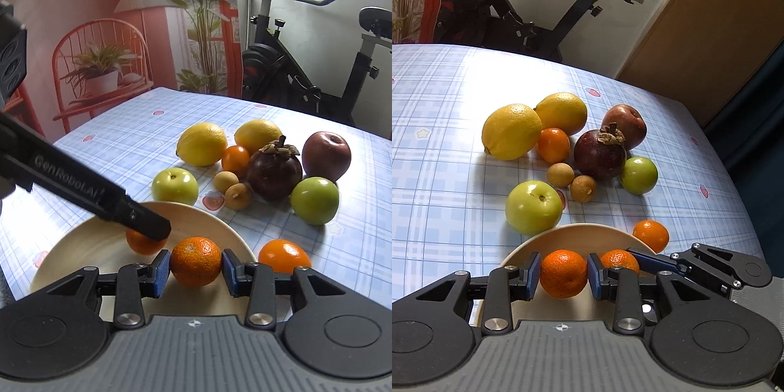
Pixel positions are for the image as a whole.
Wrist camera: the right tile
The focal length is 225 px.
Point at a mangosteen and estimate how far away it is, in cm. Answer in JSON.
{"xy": [600, 154], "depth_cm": 21.8}
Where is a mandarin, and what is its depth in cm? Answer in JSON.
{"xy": [563, 273], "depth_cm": 12.6}
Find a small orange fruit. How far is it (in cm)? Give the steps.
Pixel: (554, 145)
Edges: (549, 164), (558, 128)
Size in the image = √((558 − 549)² + (164 − 128)²) = 37 px
Actual size ≈ 3.9 cm
Depth = focal length × actual size / size in the image = 225 × 3.9 / 37 = 23.7 cm
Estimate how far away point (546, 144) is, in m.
0.23
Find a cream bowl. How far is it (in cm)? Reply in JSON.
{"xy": [582, 234], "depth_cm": 18.2}
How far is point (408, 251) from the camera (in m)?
0.15
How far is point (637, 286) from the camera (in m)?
0.08
